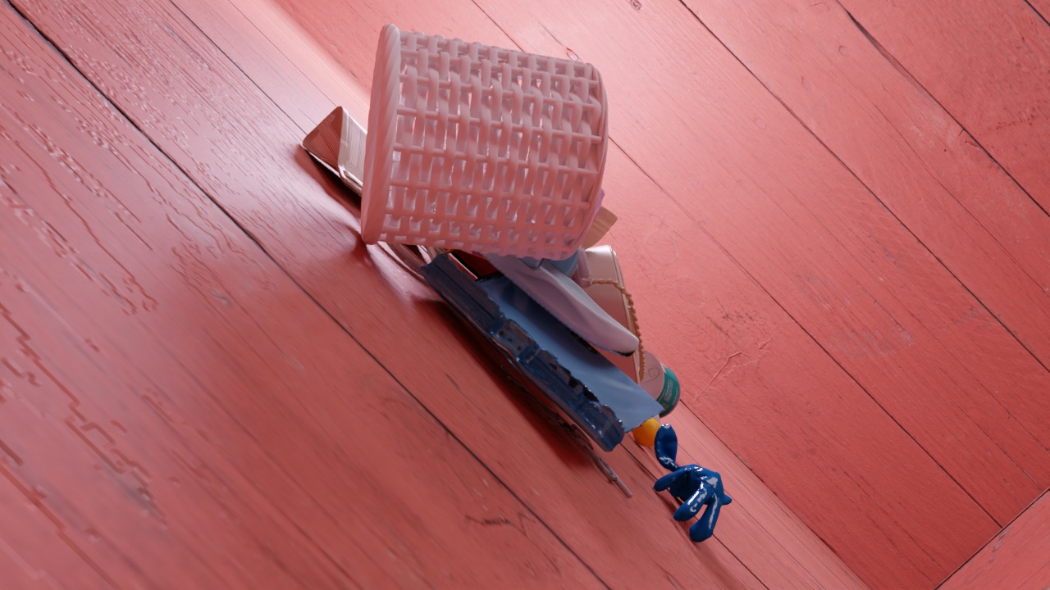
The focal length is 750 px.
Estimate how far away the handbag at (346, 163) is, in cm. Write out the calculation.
Opposite edges: (320, 122), (434, 257)
True size across the view ≈ 19.3 cm
Size in pixels = sqrt((434 - 320)^2 + (257 - 122)^2) = 177 px
Depth = focal length * true size / size in pixels = 750 * 19.3 / 177 = 81.8 cm
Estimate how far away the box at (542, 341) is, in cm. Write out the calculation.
Opposite edges: (438, 255), (632, 429)
True size across the view ≈ 25.1 cm
Size in pixels = sqrt((632 - 438)^2 + (429 - 255)^2) = 261 px
Depth = focal length * true size / size in pixels = 750 * 25.1 / 261 = 72.1 cm
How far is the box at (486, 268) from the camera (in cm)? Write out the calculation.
Opposite edges: (469, 274), (616, 218)
True size across the view ≈ 19.3 cm
Size in pixels = sqrt((616 - 469)^2 + (274 - 218)^2) = 157 px
Depth = focal length * true size / size in pixels = 750 * 19.3 / 157 = 92.2 cm
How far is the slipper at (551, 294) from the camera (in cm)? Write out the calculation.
Opposite edges: (512, 255), (632, 354)
True size across the view ≈ 16.7 cm
Size in pixels = sqrt((632 - 512)^2 + (354 - 255)^2) = 156 px
Depth = focal length * true size / size in pixels = 750 * 16.7 / 156 = 80.3 cm
